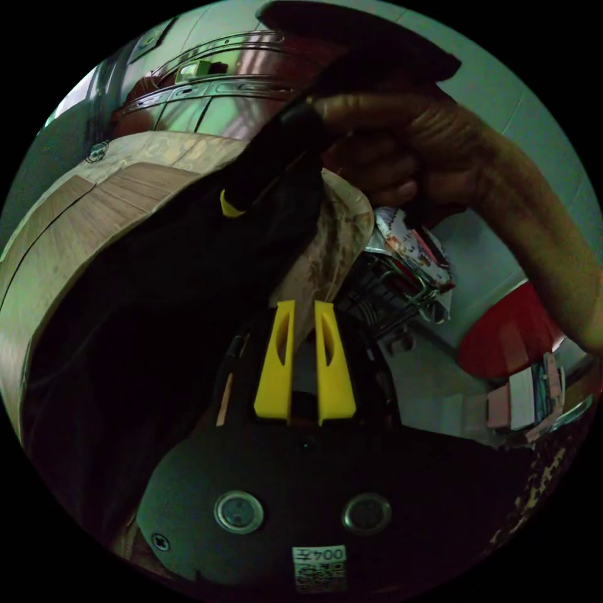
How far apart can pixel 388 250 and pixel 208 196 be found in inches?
20.72

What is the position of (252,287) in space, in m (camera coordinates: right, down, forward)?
(-0.089, -0.033, 0.301)

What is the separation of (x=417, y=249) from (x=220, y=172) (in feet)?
2.057

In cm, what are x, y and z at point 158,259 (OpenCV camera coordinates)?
(-23.5, -7.6, 22.6)

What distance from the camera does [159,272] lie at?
21.9 centimetres

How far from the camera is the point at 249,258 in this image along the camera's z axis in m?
0.311

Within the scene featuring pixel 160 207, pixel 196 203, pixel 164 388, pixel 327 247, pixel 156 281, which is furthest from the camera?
pixel 327 247

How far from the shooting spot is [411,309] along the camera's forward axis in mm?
590

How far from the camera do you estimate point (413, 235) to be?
512 millimetres

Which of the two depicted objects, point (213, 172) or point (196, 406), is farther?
point (213, 172)

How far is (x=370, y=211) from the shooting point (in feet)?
1.747

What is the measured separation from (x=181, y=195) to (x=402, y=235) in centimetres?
63.8

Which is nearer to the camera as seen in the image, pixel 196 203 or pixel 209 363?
pixel 209 363

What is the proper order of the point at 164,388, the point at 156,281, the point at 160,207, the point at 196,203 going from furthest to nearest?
the point at 196,203, the point at 160,207, the point at 156,281, the point at 164,388

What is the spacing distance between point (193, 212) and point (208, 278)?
18.3 cm

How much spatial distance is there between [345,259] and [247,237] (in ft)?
0.947

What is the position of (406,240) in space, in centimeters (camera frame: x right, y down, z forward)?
(33.1, -21.0, 48.8)

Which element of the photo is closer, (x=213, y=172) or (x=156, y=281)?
(x=156, y=281)

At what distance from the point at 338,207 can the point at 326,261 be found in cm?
19.7

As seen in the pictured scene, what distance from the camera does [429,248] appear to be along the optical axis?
501 millimetres

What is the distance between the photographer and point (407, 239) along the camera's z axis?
19.42 inches

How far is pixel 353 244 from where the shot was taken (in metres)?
0.529

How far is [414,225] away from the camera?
1.768ft
